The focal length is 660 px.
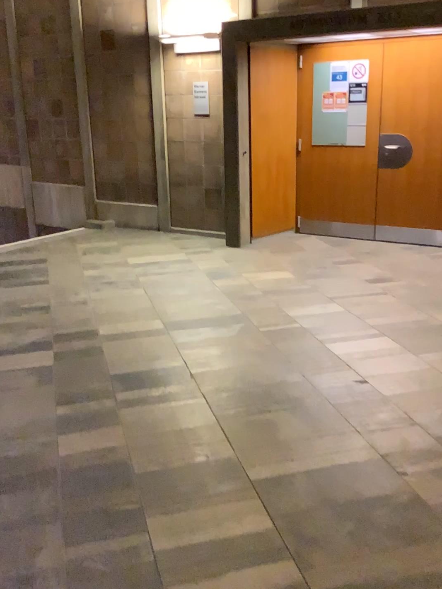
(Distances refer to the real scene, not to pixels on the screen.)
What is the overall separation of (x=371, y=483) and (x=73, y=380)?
179 centimetres

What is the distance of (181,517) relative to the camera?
8.13ft

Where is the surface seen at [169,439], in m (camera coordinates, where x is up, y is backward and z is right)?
(-0.66, -3.03, -0.24)

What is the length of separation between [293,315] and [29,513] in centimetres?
261

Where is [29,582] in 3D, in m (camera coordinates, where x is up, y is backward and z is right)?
(-0.94, -2.17, -0.62)

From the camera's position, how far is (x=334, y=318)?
4656 mm

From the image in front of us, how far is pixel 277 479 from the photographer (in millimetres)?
2703

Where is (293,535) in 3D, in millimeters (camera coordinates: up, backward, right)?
(-862, -2364, 259)

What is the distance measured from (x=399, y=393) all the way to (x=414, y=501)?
3.25 ft

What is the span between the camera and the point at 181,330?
14.5ft

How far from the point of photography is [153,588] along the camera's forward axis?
212cm

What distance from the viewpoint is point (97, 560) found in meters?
2.26

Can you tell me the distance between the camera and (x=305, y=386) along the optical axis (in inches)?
140

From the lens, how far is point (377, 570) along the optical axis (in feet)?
7.17

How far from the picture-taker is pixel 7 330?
4.54m
